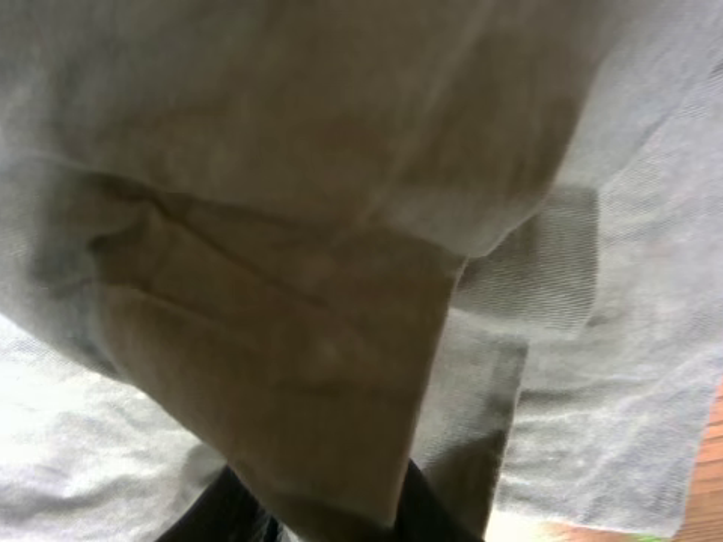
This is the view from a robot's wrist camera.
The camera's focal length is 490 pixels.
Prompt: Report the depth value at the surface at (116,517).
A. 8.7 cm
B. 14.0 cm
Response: B. 14.0 cm

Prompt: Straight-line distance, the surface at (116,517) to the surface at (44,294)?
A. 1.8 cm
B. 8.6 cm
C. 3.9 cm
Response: B. 8.6 cm

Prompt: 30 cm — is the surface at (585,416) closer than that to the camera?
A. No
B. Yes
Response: B. Yes

